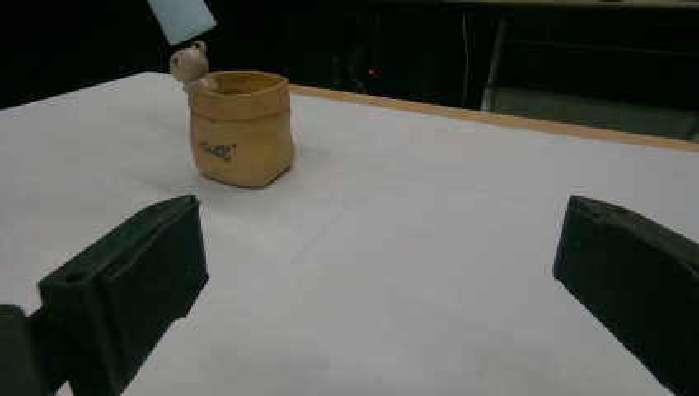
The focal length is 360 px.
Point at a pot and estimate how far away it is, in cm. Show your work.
Position in the image: (241, 127)
Edge pixels: (189, 125), (289, 98)
Apparent size = √((289 − 189)² + (125 − 98)²) = 104 px
Actual size ≈ 8.0 cm
Depth = focal length × actual size ÷ apparent size = 360 × 8.0 ÷ 104 = 27.7 cm
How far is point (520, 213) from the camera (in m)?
0.252
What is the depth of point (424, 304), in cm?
18.6
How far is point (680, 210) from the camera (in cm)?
24.9
